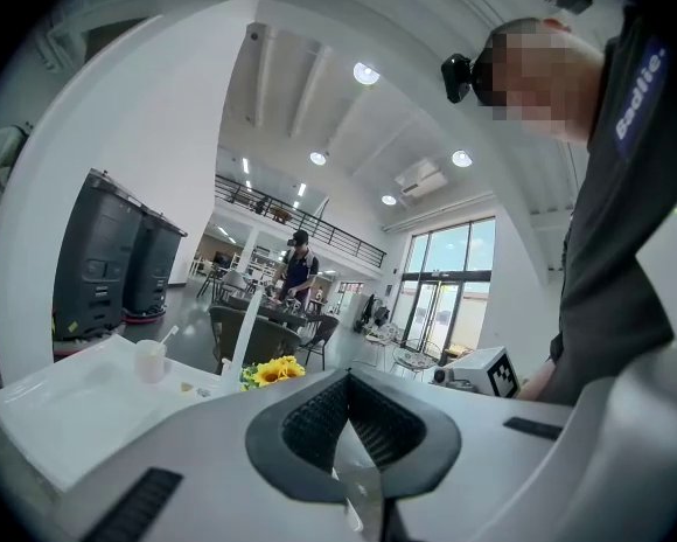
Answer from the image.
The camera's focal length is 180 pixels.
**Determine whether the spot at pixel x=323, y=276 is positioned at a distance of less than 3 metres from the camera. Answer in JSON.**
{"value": false}

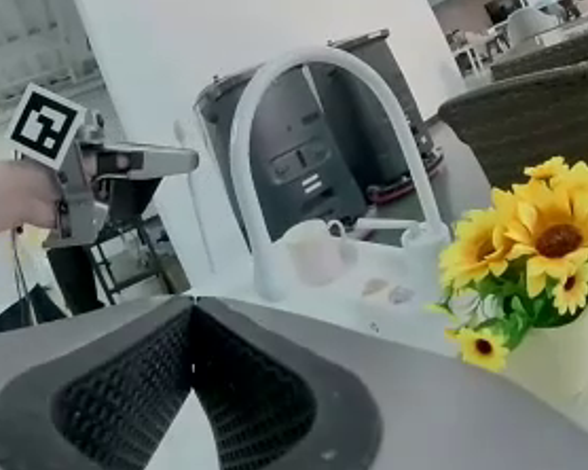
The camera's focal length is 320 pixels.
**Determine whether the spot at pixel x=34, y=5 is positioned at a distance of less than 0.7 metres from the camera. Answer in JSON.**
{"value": false}

